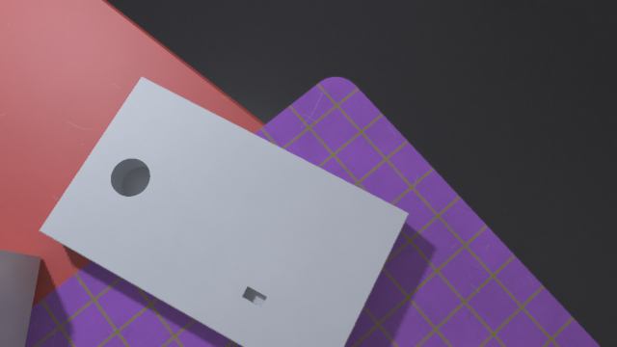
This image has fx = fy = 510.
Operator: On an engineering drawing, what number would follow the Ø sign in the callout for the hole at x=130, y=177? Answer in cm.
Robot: 2.2
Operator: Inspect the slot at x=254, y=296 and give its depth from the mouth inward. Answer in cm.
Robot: 0.6
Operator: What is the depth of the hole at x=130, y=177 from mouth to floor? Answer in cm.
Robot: 1.9
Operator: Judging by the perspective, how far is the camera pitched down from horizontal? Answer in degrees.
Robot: 76
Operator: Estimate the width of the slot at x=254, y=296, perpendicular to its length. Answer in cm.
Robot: 0.6
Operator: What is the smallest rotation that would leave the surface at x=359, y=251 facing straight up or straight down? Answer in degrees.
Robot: 0
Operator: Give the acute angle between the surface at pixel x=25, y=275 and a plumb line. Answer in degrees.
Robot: 0
